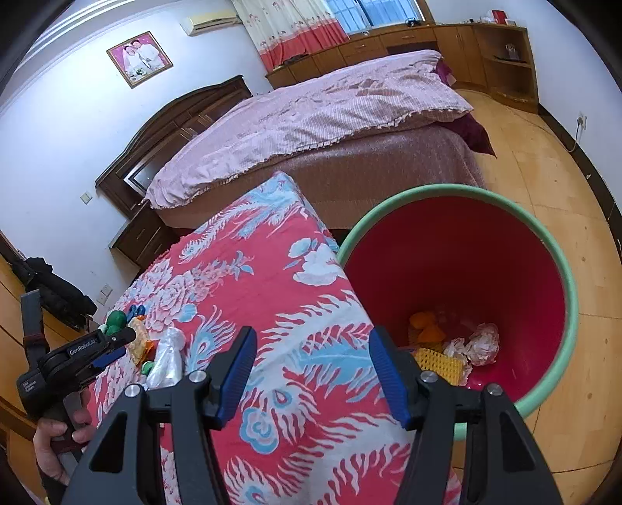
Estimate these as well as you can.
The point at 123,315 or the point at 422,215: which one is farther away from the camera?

The point at 123,315.

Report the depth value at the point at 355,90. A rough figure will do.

About 77 centimetres.

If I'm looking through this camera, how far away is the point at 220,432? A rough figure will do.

About 15 centimetres.

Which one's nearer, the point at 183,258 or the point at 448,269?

The point at 448,269.

